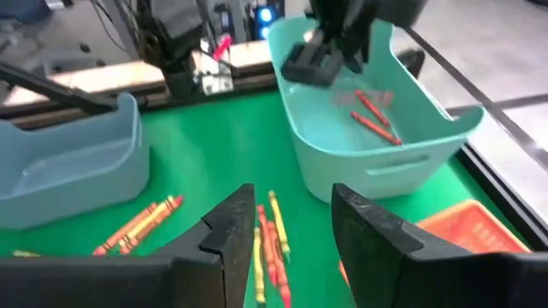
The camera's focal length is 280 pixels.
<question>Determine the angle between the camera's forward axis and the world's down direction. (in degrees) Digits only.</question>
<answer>40</answer>
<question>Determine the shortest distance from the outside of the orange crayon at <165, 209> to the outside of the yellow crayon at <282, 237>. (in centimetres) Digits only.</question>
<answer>11.2</answer>
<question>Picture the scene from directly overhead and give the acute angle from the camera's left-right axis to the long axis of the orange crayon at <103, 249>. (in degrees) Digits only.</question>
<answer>49</answer>
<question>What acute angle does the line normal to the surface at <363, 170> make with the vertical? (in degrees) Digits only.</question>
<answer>82</answer>
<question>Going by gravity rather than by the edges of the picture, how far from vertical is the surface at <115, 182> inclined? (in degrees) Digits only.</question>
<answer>7</answer>
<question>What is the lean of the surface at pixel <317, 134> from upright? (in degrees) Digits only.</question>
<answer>90</answer>
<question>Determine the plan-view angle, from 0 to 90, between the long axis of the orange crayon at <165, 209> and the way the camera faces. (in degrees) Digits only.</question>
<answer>43</answer>
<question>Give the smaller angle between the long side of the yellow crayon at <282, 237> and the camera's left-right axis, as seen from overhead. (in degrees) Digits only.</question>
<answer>78</answer>
